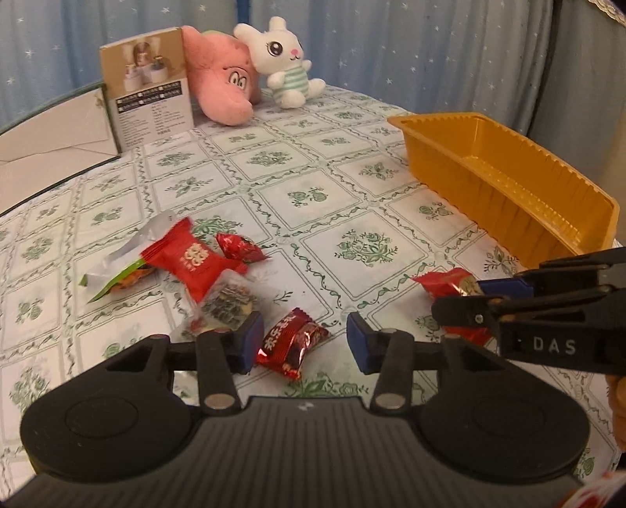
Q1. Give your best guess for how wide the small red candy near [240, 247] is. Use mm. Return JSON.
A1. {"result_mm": 19}

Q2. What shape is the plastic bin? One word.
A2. Rectangular

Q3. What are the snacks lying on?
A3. A patterned tablecloth

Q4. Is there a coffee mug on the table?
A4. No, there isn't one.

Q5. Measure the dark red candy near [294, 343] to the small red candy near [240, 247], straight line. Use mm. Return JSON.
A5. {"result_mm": 86}

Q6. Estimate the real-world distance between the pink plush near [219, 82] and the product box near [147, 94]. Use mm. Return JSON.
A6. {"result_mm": 120}

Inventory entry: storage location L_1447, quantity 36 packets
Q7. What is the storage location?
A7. L_1447

